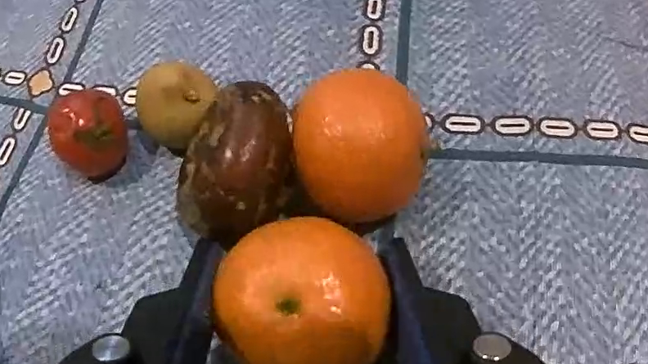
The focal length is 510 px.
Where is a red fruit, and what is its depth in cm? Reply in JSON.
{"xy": [86, 121], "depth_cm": 14.4}
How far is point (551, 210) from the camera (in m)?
0.129
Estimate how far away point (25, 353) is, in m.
0.120
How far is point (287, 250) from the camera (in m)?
0.100
